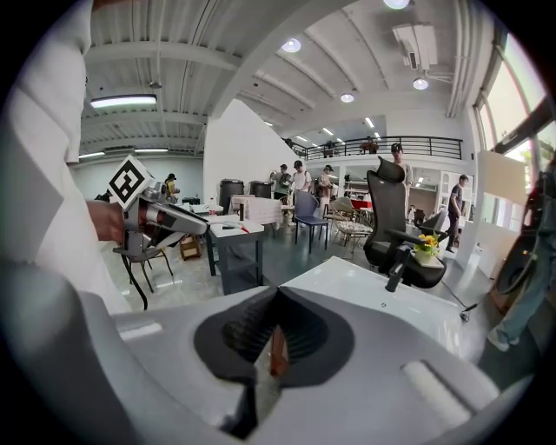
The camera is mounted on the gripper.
Tell me which of the surface at (338,274) and the surface at (241,275) is more distant from the lens.
A: the surface at (241,275)
B: the surface at (338,274)
A: the surface at (241,275)
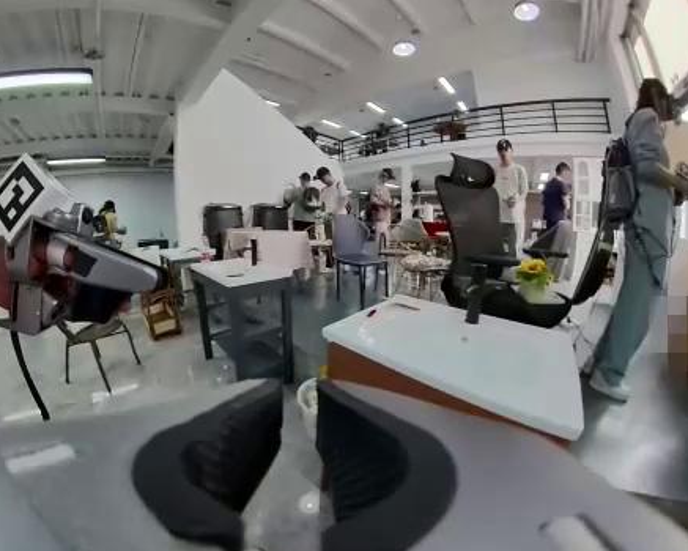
Tell me which of the surface at (270,125) and the surface at (429,93) is more distant from the lens.
A: the surface at (270,125)
B: the surface at (429,93)
B: the surface at (429,93)
